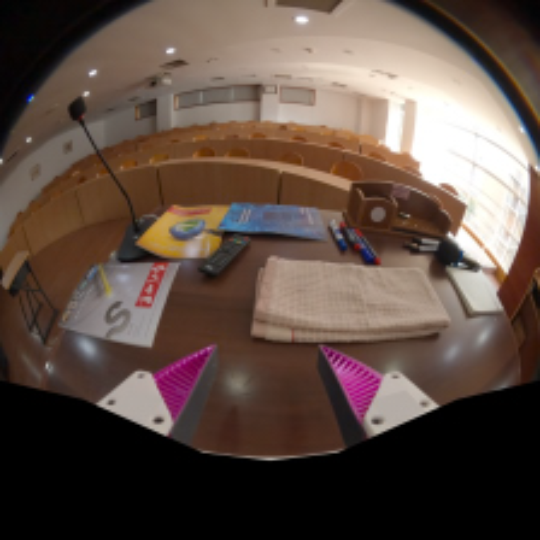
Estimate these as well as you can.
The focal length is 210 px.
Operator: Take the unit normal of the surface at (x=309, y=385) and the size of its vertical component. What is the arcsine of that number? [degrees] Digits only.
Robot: 90
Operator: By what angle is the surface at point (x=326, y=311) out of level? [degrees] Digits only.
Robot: 4
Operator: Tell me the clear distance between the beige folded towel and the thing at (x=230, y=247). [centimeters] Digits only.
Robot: 6.9
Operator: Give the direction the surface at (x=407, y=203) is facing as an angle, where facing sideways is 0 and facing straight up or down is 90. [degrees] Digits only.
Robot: 6
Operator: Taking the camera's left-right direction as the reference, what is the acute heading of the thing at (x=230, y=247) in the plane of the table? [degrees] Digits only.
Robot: 76
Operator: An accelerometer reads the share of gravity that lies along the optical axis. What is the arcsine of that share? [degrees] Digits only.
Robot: 40
